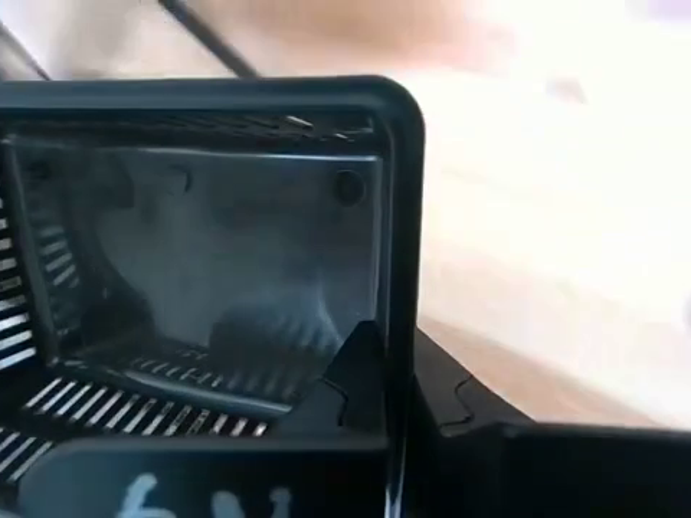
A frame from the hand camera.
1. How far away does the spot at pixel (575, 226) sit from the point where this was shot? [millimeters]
~256 mm
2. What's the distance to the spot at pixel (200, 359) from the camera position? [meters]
~0.210 m
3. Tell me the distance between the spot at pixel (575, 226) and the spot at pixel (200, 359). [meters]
~0.207 m
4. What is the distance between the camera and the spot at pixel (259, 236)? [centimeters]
~18.7 cm
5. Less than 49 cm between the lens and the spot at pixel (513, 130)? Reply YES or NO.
YES
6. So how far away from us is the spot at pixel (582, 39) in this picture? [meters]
~0.237 m
